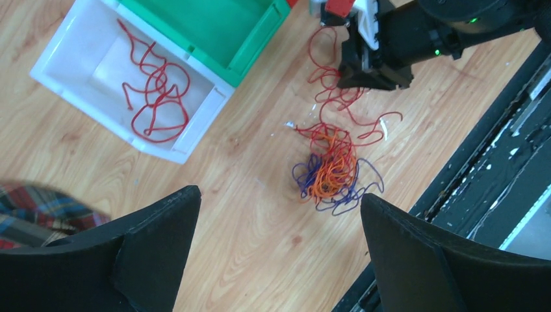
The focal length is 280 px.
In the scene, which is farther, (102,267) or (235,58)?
(235,58)

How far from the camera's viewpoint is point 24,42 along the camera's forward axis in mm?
365

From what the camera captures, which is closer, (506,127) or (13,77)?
(13,77)

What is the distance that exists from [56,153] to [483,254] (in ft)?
1.583

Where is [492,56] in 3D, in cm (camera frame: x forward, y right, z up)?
(40.1, 30.7, 14.7)

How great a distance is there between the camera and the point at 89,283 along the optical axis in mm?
65

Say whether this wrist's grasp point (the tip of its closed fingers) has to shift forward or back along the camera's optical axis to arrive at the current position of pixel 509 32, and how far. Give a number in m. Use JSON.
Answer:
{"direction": "forward", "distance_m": 0.068}

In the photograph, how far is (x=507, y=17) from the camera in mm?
191

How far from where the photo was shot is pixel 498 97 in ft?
1.353

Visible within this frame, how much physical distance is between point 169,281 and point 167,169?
310mm

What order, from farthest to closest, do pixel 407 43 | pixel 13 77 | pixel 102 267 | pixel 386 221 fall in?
pixel 13 77 → pixel 407 43 → pixel 386 221 → pixel 102 267

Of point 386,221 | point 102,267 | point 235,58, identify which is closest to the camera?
point 102,267

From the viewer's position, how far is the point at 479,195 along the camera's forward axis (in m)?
0.428

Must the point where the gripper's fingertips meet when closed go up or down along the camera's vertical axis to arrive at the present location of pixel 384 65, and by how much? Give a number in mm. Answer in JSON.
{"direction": "up", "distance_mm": 107}

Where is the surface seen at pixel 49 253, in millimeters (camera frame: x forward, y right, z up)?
(54, -45, -18)

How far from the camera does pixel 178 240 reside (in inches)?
4.73

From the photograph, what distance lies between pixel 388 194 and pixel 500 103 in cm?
21.5

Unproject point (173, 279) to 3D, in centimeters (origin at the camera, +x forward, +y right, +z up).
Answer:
(11.6, -4.5, -5.0)

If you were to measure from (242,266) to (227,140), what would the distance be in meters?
0.192

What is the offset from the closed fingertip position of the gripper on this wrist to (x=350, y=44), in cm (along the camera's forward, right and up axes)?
(11.7, 6.7, 12.7)

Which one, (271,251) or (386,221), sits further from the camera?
(271,251)

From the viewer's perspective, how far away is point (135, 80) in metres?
0.377

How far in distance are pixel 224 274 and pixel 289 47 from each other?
344 millimetres

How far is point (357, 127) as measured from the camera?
0.404 m

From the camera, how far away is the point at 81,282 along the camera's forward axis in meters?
0.062

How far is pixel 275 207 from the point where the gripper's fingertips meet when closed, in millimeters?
270

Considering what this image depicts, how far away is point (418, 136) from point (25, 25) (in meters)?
0.555
